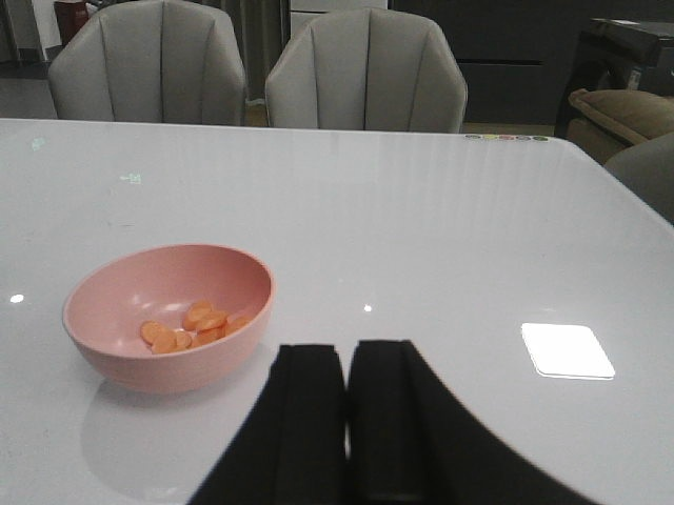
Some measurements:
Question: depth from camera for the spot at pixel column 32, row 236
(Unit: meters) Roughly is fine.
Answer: About 0.54 meters.

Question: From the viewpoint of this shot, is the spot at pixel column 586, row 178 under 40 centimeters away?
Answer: No

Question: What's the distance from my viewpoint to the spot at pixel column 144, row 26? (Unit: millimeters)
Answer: Somewhere near 1318 millimeters.

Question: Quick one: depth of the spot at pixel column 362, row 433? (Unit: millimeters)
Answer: Approximately 89 millimeters.

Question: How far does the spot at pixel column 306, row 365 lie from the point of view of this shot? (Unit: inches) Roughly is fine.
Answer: The spot at pixel column 306, row 365 sits about 4 inches away.

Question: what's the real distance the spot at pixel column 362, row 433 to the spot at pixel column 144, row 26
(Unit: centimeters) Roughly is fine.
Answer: 144 centimeters or so.

